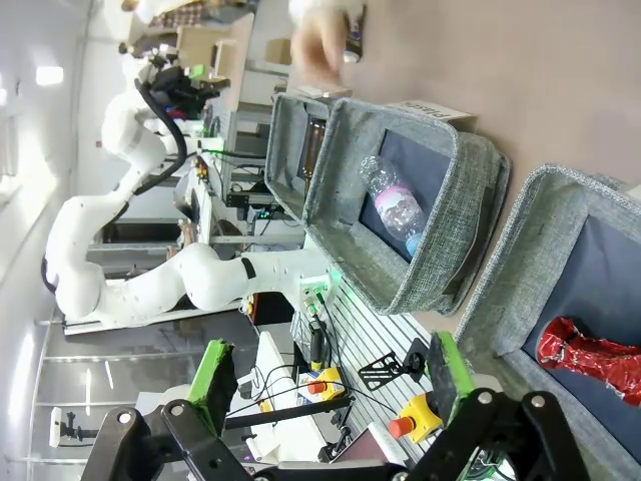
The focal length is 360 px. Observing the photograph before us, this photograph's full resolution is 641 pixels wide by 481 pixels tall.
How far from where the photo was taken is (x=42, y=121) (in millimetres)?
2825

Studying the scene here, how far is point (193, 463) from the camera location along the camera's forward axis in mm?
82

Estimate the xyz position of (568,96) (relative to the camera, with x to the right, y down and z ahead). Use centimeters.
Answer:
(25.1, -15.3, 28.7)

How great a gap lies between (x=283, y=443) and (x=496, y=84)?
1157 millimetres

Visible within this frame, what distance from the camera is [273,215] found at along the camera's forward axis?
2.475 metres

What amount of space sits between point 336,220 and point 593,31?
1.591 ft

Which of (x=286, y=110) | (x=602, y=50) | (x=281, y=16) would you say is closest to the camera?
(x=602, y=50)

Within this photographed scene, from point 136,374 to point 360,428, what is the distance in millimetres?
2843

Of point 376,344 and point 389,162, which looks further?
point 376,344

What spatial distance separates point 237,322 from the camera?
384.8 cm

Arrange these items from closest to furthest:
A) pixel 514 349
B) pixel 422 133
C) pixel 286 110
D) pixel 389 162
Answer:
pixel 514 349 < pixel 422 133 < pixel 389 162 < pixel 286 110

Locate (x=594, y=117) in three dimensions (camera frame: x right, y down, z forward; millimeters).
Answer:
(263, -125, 264)

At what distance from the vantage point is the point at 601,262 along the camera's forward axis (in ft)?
0.866

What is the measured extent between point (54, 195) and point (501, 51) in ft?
14.584

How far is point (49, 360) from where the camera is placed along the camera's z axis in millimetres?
2647

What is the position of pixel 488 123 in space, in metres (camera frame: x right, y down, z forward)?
(0.199, -0.147, 0.386)

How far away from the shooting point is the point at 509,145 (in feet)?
1.188

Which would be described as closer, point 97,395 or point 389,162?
point 389,162

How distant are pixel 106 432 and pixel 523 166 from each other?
41.3cm

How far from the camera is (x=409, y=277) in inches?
14.42

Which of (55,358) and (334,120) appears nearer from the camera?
(334,120)

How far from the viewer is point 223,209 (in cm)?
247.4

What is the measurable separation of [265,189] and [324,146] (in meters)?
1.918
